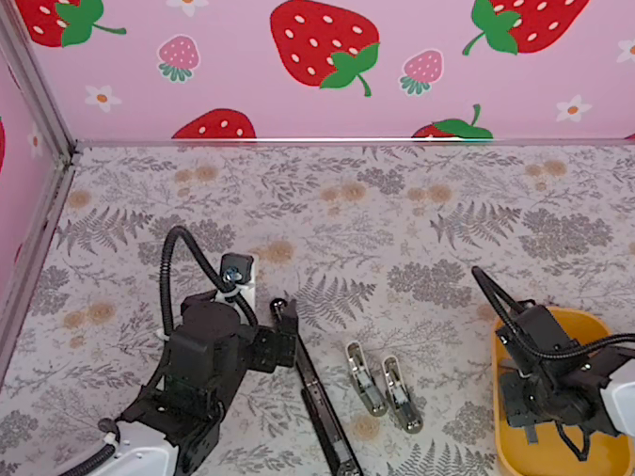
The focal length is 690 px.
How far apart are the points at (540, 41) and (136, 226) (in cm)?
72.3
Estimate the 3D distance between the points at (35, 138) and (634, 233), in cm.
102.7
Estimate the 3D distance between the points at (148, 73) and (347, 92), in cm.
33.9
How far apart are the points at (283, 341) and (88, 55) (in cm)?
62.4
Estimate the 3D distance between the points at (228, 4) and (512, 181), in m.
0.556
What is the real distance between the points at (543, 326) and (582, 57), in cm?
58.2
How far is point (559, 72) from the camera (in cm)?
116.8
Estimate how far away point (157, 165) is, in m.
1.216
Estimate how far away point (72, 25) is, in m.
1.078
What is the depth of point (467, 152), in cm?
123.5
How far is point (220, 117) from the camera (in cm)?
123.8
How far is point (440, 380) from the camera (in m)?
0.949
